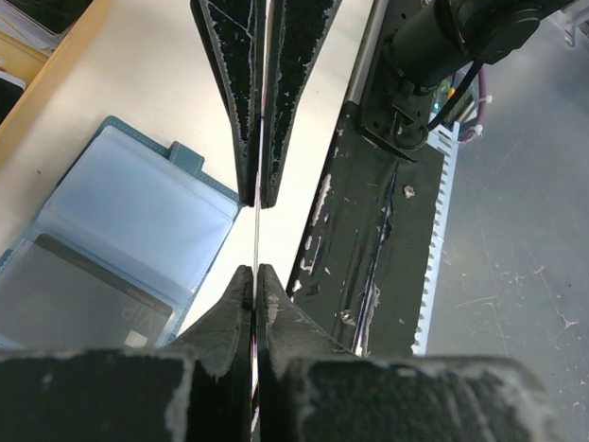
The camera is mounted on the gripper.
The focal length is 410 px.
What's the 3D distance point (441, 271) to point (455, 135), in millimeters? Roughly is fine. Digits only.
146
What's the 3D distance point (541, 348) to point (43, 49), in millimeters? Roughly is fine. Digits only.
474
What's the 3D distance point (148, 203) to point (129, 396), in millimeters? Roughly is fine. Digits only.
218
